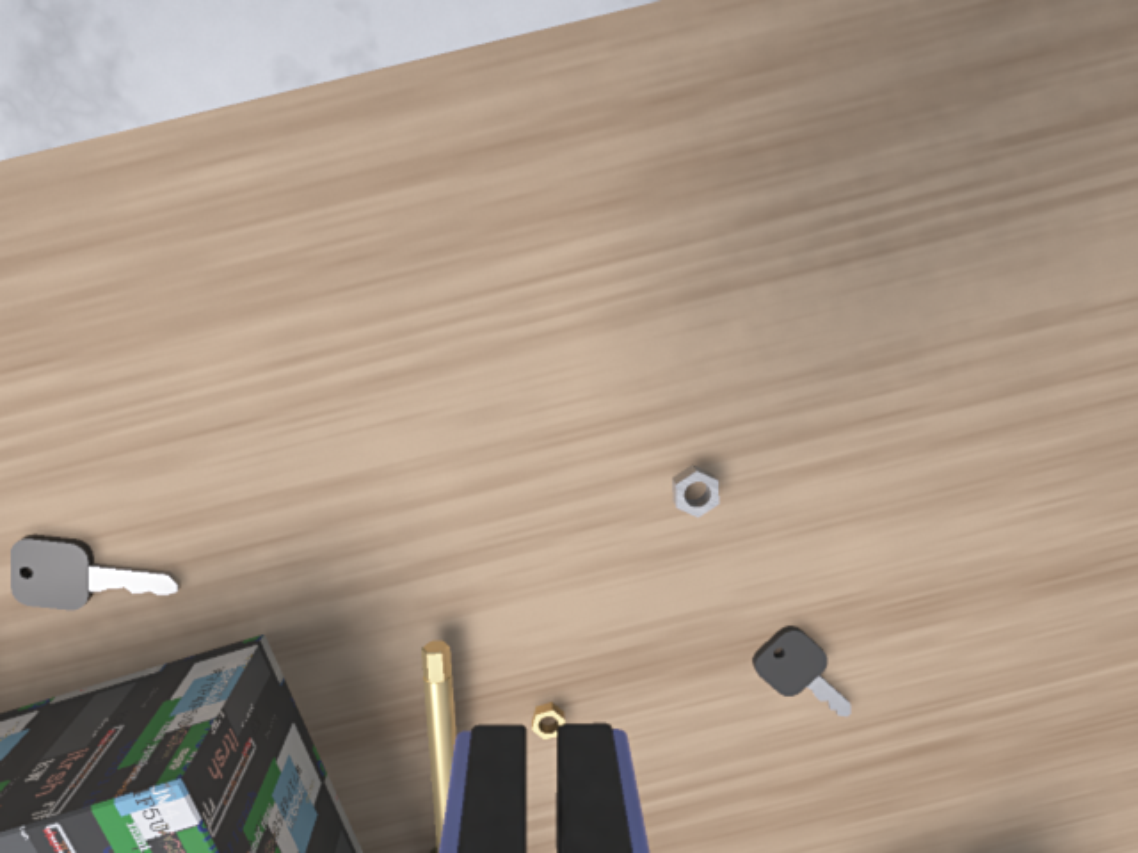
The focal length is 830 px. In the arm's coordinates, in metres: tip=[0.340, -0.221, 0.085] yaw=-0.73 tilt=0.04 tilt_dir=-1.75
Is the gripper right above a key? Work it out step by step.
Key: pixel (797, 667)
Spot straight below the gripper: (529, 519)
Gap right in the image ≈ 0.088 m
Gap up in the image ≈ -0.050 m
Image right, in the arm's axes = (cos(yaw), sin(yaw)) = (cos(-0.73), sin(-0.73)) = (0.745, -0.667)
Image up, in the arm's axes = (-sin(yaw), cos(yaw)) = (0.667, 0.745)
Move = gap right × image right + gap up × image up = 0.088 × (0.745, -0.667) + (-0.050) × (0.667, 0.745) = (0.032, -0.096) m
New position = tip + move = (0.340, -0.221) + (0.032, -0.096) = (0.372, -0.317) m
Length of the move = √(0.032² + (-0.096)²) = 0.101 m
Lined up (within 0.02 m)? 0.101 ≥ 0.02, so no
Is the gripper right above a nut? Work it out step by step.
Nut: pixel (705, 500)
Spot straight below the gripper: (529, 519)
Gap right in the image ≈ 0.054 m
Gap up in the image ≈ 0.008 m
Image right, in the arm's axes = (cos(yaw), sin(yaw)) = (cos(-0.73), sin(-0.73)) = (0.745, -0.667)
Image up, in the arm's axes = (-sin(yaw), cos(yaw)) = (0.667, 0.745)
Move = gap right × image right + gap up × image up = 0.054 × (0.745, -0.667) + 0.008 × (0.667, 0.745) = (0.046, -0.030) m
New position = tip + move = (0.340, -0.221) + (0.046, -0.030) = (0.386, -0.251) m
Length of the move = √(0.046² + (-0.030)²) = 0.055 m
Lined up (within 0.02 m)? 0.055 ≥ 0.02, so no
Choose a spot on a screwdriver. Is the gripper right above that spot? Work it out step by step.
Screwdriver: pixel (440, 724)
Spot straight below the gripper: (529, 519)
Gap right in the image ≈ -0.027 m
Gap up in the image ≈ -0.062 m
Image right, in the arm's axes = (cos(yaw), sin(yaw)) = (cos(-0.73), sin(-0.73)) = (0.745, -0.667)
Image up, in the arm's axes = (-sin(yaw), cos(yaw)) = (0.667, 0.745)
Move = gap right × image right + gap up × image up = -0.027 × (0.745, -0.667) + (-0.062) × (0.667, 0.745) = (-0.061, -0.028) m
New position = tip + move = (0.340, -0.221) + (-0.061, -0.028) = (0.279, -0.249) m
Length of the move = √((-0.061)² + (-0.028)²) = 0.067 m
Lined up (within 0.02 m)? 0.067 ≥ 0.02, so no
